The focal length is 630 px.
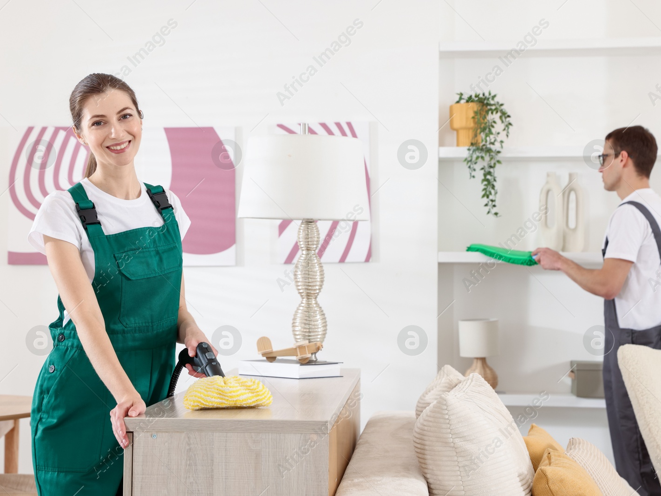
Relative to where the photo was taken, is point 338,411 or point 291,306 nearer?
point 338,411

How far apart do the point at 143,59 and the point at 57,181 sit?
794mm

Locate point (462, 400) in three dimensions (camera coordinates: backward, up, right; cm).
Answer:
(-149, -36, 31)

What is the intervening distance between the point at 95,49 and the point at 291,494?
289 cm

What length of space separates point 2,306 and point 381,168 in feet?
6.99

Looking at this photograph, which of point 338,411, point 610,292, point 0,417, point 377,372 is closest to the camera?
point 338,411

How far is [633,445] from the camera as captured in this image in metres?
2.63

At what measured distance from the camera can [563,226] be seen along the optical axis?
327 cm

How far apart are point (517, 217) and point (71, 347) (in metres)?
2.56

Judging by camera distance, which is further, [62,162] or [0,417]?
[62,162]

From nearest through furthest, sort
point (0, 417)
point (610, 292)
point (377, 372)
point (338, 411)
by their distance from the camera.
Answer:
1. point (338, 411)
2. point (0, 417)
3. point (610, 292)
4. point (377, 372)

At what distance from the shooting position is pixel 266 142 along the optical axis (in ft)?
6.38

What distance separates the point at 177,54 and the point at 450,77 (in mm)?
1470

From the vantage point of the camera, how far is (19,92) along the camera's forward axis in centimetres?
336

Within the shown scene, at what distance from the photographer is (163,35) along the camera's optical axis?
11.0 ft

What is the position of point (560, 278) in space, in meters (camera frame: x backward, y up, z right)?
(-3.40, -0.16, 1.23)

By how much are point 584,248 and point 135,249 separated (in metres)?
2.55

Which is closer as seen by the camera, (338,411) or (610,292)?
(338,411)

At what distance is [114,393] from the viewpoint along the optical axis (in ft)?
4.08

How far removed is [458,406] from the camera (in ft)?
4.50

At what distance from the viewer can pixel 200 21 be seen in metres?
3.33

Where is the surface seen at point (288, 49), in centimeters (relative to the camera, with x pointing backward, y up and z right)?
(-331, 104, -22)

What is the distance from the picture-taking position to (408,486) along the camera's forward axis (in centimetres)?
132
